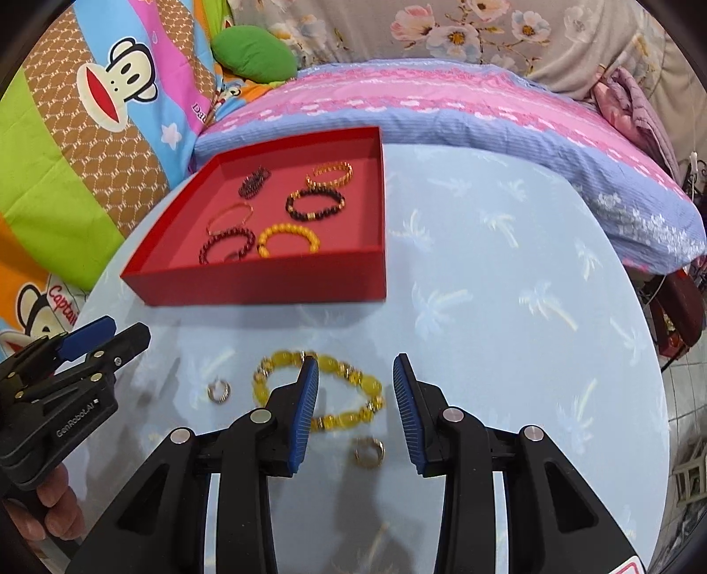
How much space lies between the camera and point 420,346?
6.75 inches

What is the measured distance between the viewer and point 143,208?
1.156 ft

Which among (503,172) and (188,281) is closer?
(188,281)

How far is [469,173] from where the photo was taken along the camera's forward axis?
0.955 ft

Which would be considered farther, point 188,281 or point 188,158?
point 188,158

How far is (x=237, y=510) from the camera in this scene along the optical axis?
43mm

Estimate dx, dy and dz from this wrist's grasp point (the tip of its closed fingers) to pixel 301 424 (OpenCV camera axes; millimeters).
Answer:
(-19, 6, -46)

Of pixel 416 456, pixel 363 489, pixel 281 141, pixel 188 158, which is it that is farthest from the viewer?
pixel 188 158

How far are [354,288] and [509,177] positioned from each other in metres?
0.264

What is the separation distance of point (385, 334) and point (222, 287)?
124mm

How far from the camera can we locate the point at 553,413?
0.420ft

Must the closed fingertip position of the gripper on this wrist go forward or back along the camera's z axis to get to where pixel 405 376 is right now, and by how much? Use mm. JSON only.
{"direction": "back", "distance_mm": 26}

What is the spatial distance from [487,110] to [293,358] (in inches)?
21.00

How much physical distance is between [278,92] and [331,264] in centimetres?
78.9

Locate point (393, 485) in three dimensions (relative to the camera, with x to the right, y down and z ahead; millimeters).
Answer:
(21, 103, 123)

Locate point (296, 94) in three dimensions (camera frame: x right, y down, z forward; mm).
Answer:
(-150, -523, 553)

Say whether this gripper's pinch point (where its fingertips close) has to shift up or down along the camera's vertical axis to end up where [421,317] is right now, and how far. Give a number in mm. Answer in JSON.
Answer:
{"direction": "up", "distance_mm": 22}

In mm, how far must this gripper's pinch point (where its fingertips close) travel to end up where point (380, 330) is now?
57

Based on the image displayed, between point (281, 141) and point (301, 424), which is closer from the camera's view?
point (301, 424)

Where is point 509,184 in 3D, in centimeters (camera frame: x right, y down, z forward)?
(18.7, -13.6, 27.3)

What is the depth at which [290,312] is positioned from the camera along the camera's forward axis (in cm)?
19.9

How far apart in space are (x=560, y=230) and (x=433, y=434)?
0.867ft

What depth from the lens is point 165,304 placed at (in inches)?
8.52

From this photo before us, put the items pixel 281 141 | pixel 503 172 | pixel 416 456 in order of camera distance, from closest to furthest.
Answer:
pixel 416 456, pixel 503 172, pixel 281 141

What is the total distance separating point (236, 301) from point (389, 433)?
0.150 metres

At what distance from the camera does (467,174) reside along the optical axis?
0.952 ft

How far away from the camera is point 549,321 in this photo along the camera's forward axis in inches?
6.52
